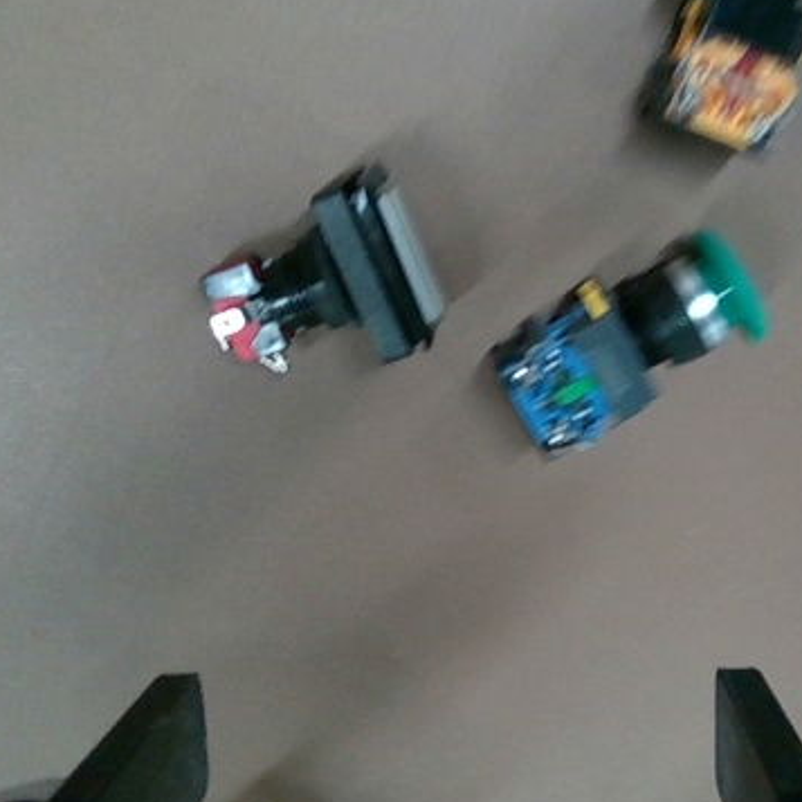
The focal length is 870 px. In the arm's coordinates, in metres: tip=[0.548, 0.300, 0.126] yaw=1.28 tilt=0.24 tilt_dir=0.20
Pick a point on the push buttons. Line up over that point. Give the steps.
Push buttons: pixel (625, 340)
Where the gripper would land: (435, 432)
Offset right in the image ~ 0.055 m
Offset up in the image ~ 0.036 m
Image right, in the arm's axes = (cos(yaw), sin(yaw)) = (cos(1.28), sin(1.28)) = (0.287, 0.958)
Image up, in the arm's axes = (-sin(yaw), cos(yaw)) = (-0.958, 0.287)
Move = offset right * image right + offset up * image up = 0.055 * (0.287, 0.958) + 0.036 * (-0.958, 0.287) = (-0.019, 0.063) m
New position = tip + move = (0.548, 0.300) + (-0.019, 0.063) = (0.529, 0.363) m
Distance to move = sqrt((-0.019)**2 + 0.063**2) = 0.066 m
Lined up before the move (within 0.02 m)? 0.066 >= 0.02, so no
